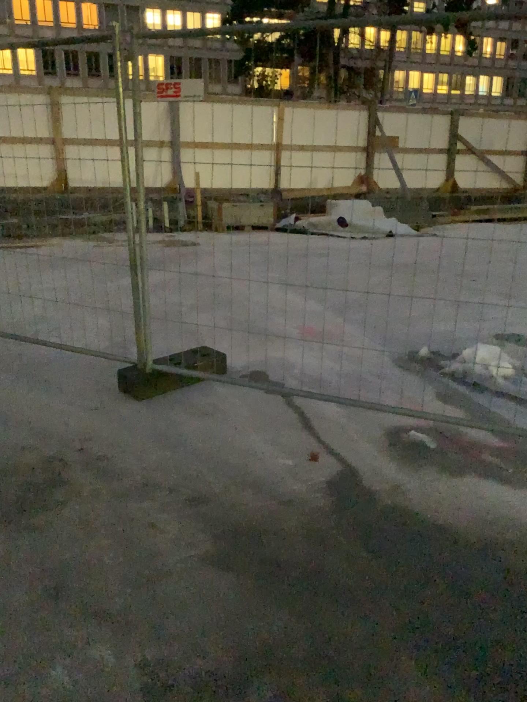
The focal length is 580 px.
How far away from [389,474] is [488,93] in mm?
1707

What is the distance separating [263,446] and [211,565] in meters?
0.88

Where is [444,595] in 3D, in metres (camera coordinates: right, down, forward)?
(0.61, 0.85, 1.96)

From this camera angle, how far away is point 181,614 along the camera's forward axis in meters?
1.87

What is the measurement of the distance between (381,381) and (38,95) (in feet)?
8.46

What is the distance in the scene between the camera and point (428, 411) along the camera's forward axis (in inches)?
123

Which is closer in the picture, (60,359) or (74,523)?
(74,523)

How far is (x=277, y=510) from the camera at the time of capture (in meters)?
2.41

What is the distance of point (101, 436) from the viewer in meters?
2.97

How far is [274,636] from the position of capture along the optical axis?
5.88 feet

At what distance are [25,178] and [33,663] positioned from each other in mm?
2806

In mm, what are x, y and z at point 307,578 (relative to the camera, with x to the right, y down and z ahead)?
(157, 823, 2027)

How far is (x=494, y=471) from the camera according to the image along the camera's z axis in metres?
2.71

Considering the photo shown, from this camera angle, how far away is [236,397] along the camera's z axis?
3449mm

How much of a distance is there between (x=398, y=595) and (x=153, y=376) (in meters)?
2.08

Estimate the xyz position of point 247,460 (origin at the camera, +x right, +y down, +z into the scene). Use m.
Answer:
(-0.07, 0.56, 2.78)

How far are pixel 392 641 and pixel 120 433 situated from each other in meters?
1.73

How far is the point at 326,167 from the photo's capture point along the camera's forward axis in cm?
276

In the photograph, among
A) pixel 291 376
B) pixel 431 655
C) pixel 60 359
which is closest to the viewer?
pixel 431 655

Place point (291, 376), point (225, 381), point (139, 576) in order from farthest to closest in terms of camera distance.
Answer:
1. point (225, 381)
2. point (291, 376)
3. point (139, 576)

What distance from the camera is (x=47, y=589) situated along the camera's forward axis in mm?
1953

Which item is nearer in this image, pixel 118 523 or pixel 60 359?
pixel 118 523

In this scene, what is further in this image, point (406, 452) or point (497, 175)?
point (406, 452)
